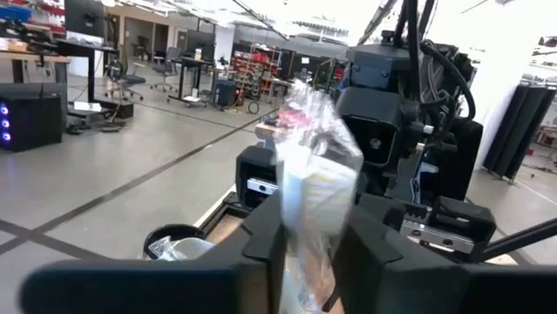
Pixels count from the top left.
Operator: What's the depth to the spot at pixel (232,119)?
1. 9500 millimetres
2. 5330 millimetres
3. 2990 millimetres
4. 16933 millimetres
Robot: 2. 5330 millimetres
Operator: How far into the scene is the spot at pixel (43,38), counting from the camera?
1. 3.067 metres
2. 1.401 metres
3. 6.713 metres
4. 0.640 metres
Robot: 1. 3.067 metres
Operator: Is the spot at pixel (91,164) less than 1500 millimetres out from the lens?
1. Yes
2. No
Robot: 2. No
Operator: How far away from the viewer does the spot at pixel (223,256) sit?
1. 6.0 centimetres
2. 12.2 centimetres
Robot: 1. 6.0 centimetres
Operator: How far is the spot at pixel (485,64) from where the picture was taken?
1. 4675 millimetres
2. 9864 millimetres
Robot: 1. 4675 millimetres
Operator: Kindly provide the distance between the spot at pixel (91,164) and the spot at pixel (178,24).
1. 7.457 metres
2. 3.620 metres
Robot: 2. 3.620 metres
